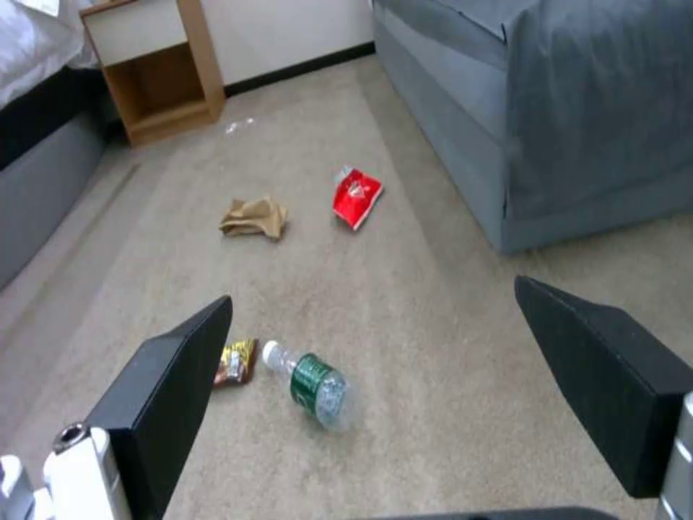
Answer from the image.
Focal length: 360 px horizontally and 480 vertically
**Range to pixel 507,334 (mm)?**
It's about 547 mm away.

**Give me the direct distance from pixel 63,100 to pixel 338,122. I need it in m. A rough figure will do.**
Around 1.07 m.

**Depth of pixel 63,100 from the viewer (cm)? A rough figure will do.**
137 cm or so.

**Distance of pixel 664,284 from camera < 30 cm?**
No.

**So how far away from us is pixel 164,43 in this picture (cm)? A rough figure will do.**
148 cm from the camera.

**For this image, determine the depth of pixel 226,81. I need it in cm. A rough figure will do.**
That's 188 cm.

